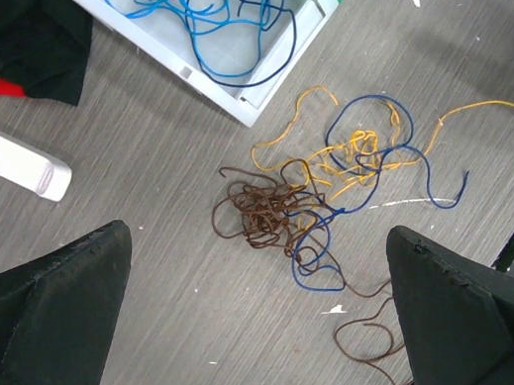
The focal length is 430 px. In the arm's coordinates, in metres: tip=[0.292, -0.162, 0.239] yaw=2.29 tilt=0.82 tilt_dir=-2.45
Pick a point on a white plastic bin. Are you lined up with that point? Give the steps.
White plastic bin: pixel (163, 25)
Going straight down, the gripper lands at: (254, 186)
Offset right in the picture ≈ -0.074 m
Offset up in the picture ≈ 0.134 m
Picture right, in the arm's axes = (cos(yaw), sin(yaw)) = (cos(2.29), sin(2.29)) = (-0.659, 0.752)
Picture up, in the arm's axes = (-sin(yaw), cos(yaw)) = (-0.752, -0.659)
Move = offset right * picture right + offset up * picture up = -0.074 * (-0.659, 0.752) + 0.134 * (-0.752, -0.659) = (-0.052, -0.144) m
Goal = tip + move = (0.292, -0.162) + (-0.052, -0.144) = (0.240, -0.306) m
Length of the move = sqrt((-0.052)^2 + (-0.144)^2) = 0.153 m
Lined up (within 0.02 m)? 0.153 >= 0.02, so no
